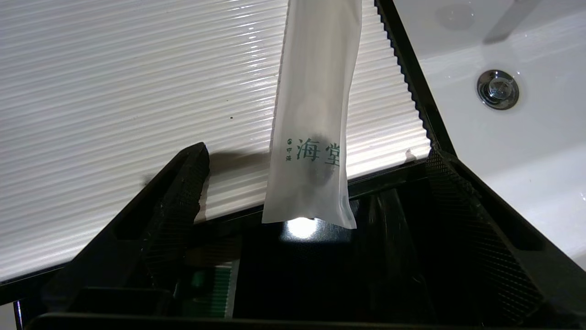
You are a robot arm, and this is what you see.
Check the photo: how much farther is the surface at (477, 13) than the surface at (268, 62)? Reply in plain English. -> That's about 149 mm.
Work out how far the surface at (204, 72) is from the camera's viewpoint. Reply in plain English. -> Roughly 178 mm from the viewpoint.
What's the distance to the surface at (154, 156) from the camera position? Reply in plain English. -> About 158 mm from the camera.
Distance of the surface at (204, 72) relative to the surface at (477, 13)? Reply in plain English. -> approx 321 mm
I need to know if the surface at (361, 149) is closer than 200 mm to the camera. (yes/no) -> yes
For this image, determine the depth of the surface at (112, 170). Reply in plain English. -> Roughly 153 mm.
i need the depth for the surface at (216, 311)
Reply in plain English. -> Roughly 161 mm.
